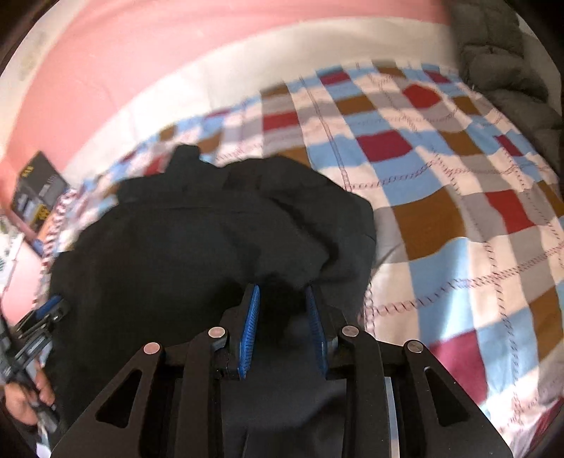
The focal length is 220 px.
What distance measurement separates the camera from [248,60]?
1.327 feet

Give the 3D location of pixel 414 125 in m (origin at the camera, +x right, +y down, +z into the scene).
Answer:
(0.227, -0.190, 0.280)

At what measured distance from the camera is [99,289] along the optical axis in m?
0.12

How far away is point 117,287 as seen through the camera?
12.7 centimetres

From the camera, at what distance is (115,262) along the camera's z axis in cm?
13.7

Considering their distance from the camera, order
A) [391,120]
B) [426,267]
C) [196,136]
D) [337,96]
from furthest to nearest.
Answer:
[196,136] → [337,96] → [391,120] → [426,267]

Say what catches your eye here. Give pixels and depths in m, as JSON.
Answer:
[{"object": "checked bedspread", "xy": [458, 211], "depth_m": 0.163}]

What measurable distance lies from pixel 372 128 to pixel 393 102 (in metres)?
0.12

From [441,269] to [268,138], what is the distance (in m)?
0.33

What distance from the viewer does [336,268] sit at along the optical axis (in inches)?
5.17

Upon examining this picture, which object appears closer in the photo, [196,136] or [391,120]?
[391,120]

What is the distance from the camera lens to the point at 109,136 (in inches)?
20.01

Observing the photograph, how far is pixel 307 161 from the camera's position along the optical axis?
29.5cm

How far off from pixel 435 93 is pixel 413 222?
35.5 cm

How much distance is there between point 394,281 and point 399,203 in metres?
0.09

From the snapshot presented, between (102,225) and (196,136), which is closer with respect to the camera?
(102,225)

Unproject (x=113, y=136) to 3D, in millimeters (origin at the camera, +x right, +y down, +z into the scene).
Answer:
(-562, -340, 514)

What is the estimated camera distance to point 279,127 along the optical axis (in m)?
0.37
